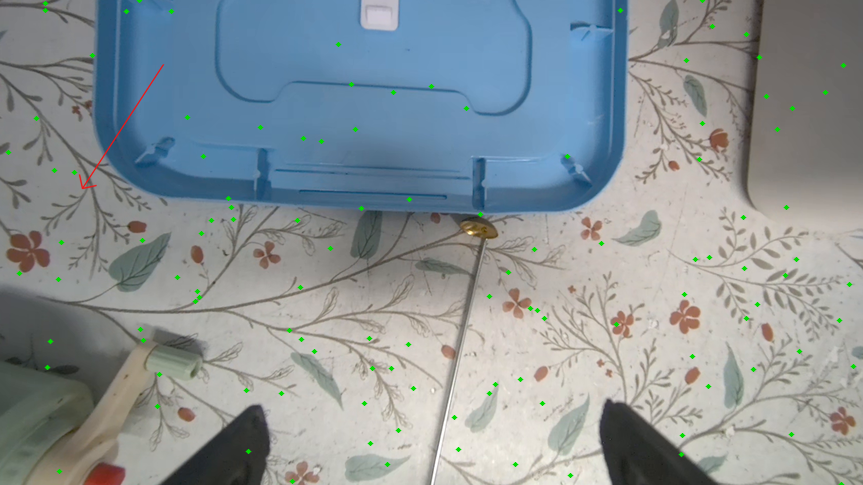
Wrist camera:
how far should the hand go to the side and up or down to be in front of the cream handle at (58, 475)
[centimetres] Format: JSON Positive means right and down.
{"right_cm": -13.7, "down_cm": 4.4}
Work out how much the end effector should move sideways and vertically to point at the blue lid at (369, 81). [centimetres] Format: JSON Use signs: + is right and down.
{"right_cm": -3.1, "down_cm": -7.2}
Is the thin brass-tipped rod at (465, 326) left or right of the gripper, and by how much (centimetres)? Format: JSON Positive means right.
{"right_cm": 1.7}
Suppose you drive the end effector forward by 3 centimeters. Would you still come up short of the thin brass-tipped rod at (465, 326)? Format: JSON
{"answer": true}
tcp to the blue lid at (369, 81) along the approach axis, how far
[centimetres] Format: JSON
{"answer_cm": 12.4}
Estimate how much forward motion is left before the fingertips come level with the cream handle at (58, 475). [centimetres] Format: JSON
{"answer_cm": 1.4}
